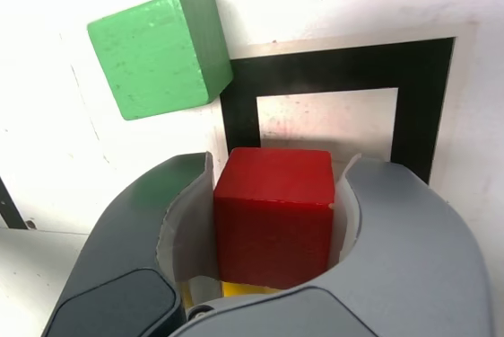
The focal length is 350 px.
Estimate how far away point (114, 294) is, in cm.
7.1
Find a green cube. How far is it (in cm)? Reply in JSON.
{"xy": [161, 48], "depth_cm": 12.6}
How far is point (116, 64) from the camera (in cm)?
13.4
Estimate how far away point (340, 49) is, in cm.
14.7
